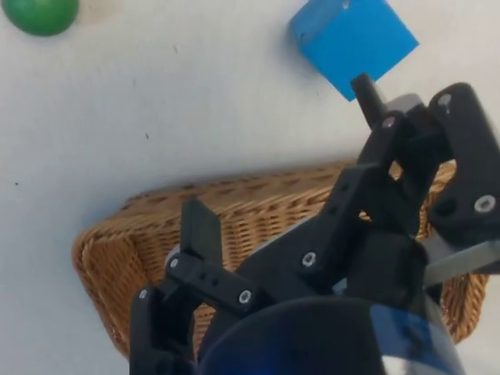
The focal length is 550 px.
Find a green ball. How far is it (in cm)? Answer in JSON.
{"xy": [39, 17], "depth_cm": 31.3}
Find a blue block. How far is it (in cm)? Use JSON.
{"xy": [352, 38], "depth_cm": 30.5}
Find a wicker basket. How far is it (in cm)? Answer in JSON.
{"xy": [118, 255], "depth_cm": 44.0}
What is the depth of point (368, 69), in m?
0.318
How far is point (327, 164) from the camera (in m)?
0.422
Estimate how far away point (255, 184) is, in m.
0.404
